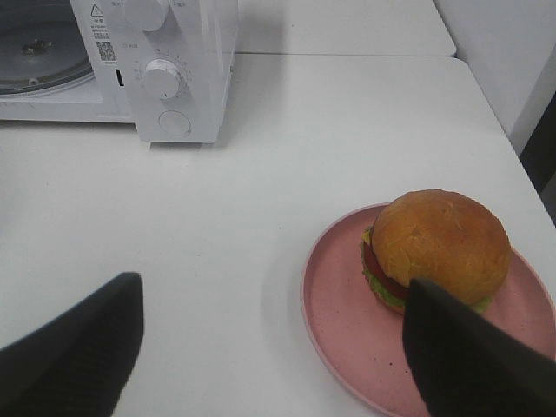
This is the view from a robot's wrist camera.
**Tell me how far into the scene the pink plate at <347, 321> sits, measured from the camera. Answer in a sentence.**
It's 36.3 cm away.

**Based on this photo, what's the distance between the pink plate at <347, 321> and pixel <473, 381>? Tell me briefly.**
Roughly 27.9 cm in a straight line.

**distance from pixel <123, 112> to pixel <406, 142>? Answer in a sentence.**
I'd say 33.9 cm.

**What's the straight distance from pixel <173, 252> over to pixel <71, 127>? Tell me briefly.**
Close to 25.3 cm.

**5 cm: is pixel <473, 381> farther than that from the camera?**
yes

